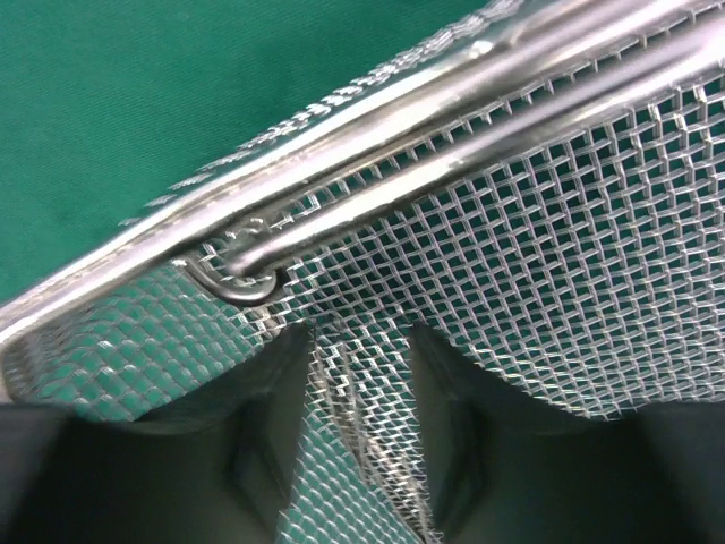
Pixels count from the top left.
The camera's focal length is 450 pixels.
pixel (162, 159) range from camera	13 cm.
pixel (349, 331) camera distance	16 cm.
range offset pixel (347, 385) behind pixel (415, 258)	4 cm.
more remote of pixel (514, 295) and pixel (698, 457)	Pixel (514, 295).
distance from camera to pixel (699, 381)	15 cm.
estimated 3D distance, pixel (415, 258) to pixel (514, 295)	3 cm.
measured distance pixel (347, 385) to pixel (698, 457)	15 cm.
